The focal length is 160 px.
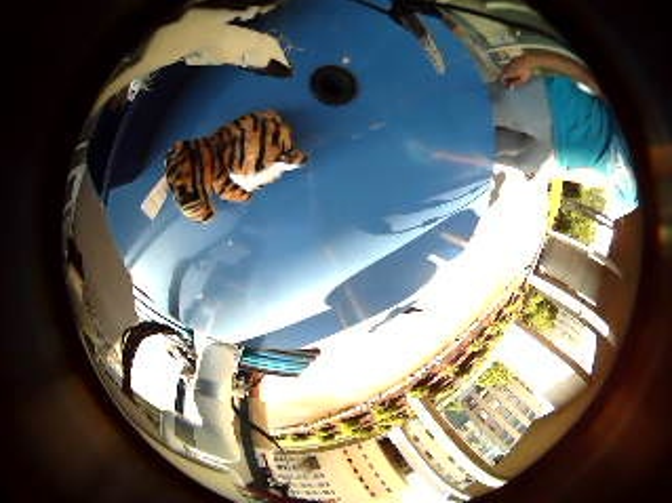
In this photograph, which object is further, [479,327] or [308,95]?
[479,327]

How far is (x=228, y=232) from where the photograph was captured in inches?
8.33

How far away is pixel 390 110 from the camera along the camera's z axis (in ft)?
0.62

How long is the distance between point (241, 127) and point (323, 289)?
0.906ft

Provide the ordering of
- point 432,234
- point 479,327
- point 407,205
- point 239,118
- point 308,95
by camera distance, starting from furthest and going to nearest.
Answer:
point 479,327 > point 432,234 > point 407,205 > point 308,95 > point 239,118

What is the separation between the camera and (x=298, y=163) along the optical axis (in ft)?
0.48

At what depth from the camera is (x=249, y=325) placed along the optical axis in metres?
0.29

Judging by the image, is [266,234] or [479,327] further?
[479,327]

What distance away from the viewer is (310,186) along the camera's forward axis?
0.710ft

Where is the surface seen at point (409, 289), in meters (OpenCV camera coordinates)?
(0.187, 0.101, 0.382)

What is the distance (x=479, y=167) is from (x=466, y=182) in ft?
0.27

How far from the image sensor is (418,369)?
121.39 inches

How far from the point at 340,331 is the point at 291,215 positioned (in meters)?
0.30

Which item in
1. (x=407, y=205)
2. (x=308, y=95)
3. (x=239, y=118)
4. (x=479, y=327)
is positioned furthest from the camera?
(x=479, y=327)

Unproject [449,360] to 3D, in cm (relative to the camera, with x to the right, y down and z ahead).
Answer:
(314.0, 328.5, 334.3)

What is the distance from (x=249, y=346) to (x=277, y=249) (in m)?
0.27

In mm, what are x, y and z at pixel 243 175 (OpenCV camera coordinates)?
(-89, -68, 127)

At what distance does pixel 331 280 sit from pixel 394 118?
31.1 cm

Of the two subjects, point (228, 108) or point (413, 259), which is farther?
point (413, 259)

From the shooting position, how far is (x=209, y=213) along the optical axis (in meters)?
0.16

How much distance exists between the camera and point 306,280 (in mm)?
283

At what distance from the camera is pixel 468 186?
30.3 centimetres

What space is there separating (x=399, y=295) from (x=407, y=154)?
1.055ft
